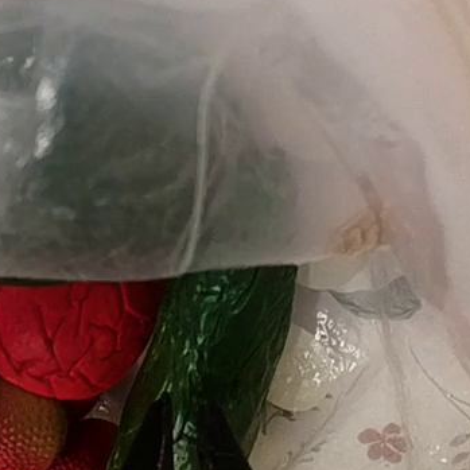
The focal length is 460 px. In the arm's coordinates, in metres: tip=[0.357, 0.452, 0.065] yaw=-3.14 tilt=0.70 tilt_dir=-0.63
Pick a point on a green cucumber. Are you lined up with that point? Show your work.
Green cucumber: at (216, 348)
Spot straight below the gripper: (226, 382)
Gap right in the picture: about -0.002 m
Gap up in the picture: about 0.010 m
Picture right, in the arm's axes = (cos(yaw), sin(yaw)) = (cos(-3.14), sin(-3.14)) = (-1.000, -0.002)
Picture up, in the arm's axes = (-sin(yaw), cos(yaw)) = (0.002, -1.000)
Move = gap right * picture right + gap up * picture up = -0.002 * (-1.000, -0.002) + 0.010 * (0.002, -1.000) = (0.002, -0.010) m
Target = tip + move = (0.357, 0.452) + (0.002, -0.010) = (0.359, 0.442) m
Distance to move = sqrt(0.002^2 + (-0.010)^2) = 0.010 m
Lined up (within 0.02 m)? 0.010 < 0.02, so yes
